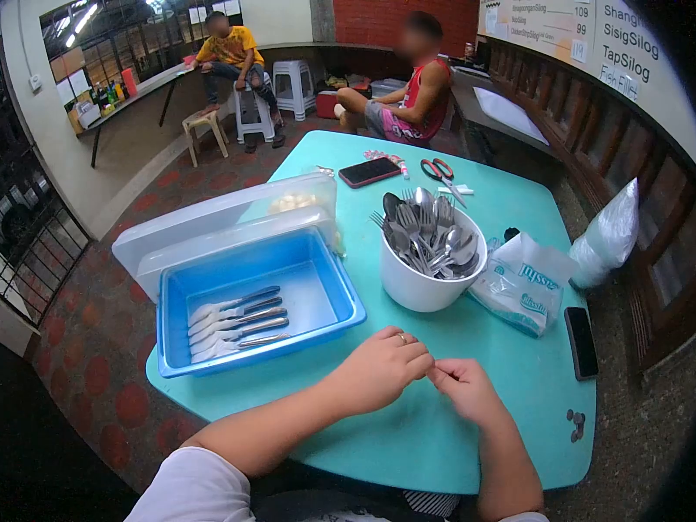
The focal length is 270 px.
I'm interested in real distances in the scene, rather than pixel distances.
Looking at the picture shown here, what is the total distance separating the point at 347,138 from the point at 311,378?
734 millimetres

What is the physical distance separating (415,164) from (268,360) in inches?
25.55

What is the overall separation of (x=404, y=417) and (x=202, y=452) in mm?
278

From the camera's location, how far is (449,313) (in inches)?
17.76

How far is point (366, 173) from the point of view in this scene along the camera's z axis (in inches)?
27.32

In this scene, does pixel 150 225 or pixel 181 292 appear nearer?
pixel 150 225

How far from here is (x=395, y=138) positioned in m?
1.28

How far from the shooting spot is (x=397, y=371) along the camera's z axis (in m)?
0.25

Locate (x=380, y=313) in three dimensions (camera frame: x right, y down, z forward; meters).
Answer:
(0.056, 0.090, 0.458)

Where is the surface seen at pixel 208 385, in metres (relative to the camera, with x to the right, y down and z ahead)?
(-0.214, 0.197, 0.344)

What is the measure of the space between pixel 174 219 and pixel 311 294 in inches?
10.82

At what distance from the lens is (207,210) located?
0.909 feet

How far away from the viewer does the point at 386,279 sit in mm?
448

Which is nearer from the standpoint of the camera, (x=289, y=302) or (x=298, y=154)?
(x=289, y=302)

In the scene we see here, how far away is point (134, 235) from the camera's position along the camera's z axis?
0.788 feet

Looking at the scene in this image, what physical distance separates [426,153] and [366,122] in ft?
2.17

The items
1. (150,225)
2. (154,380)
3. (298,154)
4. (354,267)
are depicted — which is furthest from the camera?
(298,154)

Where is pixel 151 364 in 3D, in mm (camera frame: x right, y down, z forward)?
(-336, 182, 344)

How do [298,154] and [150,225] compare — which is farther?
[298,154]

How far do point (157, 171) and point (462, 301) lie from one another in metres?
2.49

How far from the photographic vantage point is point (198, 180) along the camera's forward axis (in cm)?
189.1

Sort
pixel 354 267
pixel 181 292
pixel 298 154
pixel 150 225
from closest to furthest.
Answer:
pixel 150 225
pixel 181 292
pixel 354 267
pixel 298 154

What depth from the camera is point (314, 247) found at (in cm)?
46.7
